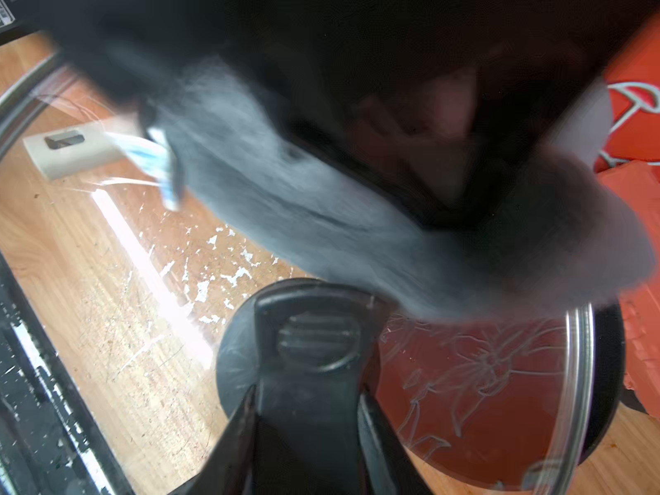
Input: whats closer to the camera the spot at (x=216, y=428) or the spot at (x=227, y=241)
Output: the spot at (x=216, y=428)
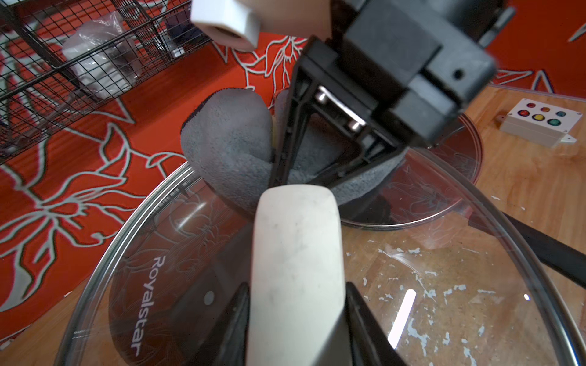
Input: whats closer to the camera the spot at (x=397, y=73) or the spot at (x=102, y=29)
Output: the spot at (x=397, y=73)
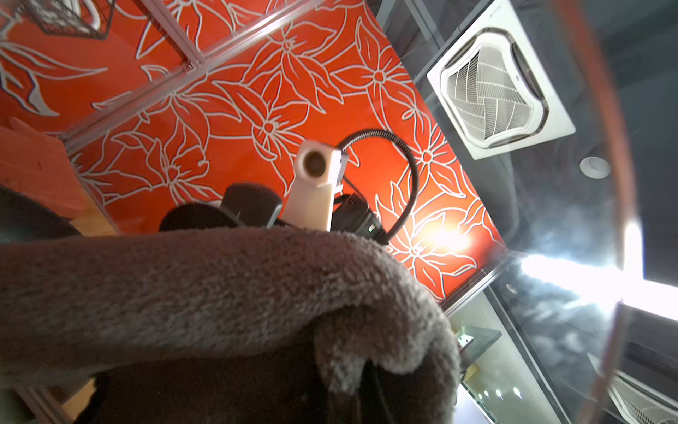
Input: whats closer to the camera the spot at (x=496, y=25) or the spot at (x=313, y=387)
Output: the spot at (x=313, y=387)
